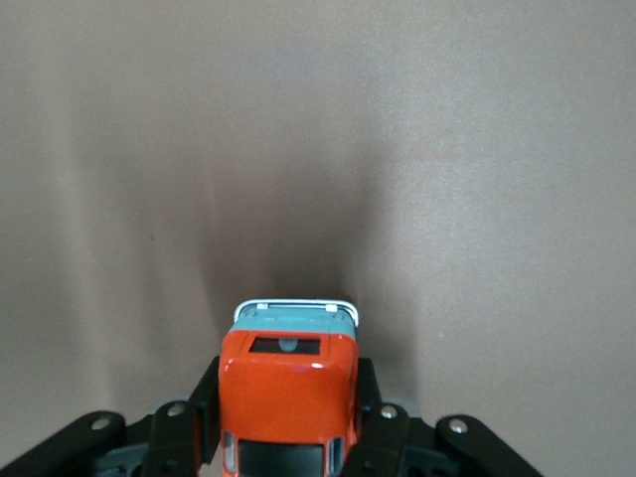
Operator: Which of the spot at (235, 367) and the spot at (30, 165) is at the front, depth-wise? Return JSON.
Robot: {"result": "spot at (235, 367)"}
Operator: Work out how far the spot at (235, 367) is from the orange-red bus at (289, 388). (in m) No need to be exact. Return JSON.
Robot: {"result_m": 0.02}
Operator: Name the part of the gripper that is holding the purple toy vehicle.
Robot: The fingers, but the toy is orange.
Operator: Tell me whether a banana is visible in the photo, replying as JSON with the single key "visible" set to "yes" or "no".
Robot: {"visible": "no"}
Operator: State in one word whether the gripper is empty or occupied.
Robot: Occupied
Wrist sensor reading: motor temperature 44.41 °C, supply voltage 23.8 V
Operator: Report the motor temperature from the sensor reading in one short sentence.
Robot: The motor temperature is 44.41 °C.
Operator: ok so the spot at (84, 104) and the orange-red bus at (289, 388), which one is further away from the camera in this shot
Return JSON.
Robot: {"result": "spot at (84, 104)"}
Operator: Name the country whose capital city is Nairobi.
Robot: Kenya
